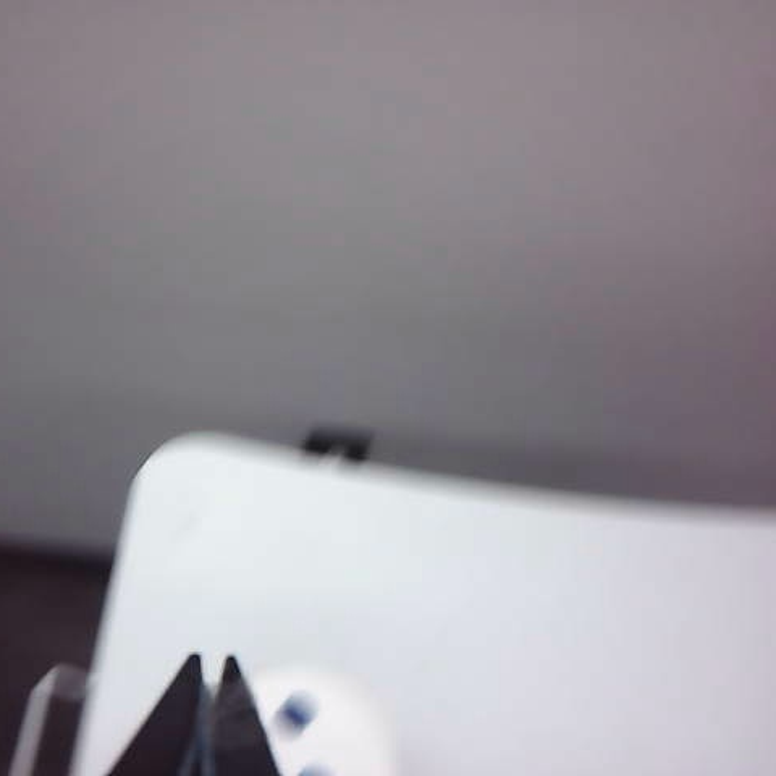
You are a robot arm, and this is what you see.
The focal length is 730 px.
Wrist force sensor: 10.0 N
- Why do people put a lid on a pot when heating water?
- A lid traps heat, so the water boils faster.
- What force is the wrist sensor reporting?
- 10.0 N
- Should you shift left or right to be lined up with the spot at (324, 728)?
- Right
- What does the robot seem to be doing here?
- Possibly reaching toward small blue items on a white surface
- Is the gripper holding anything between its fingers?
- No, the dark fingertips don't appear to be holding anything.
- What distance along the pointing axis separates the jaws from the spot at (324, 728) (inches)? Roughly is fine. Say it as you would aloud.
- Six inches
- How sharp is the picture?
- Blurry and out of focus
- In image space from the wrist cam, does the gripper go up or down toward the spot at (324, 728)?
- Down
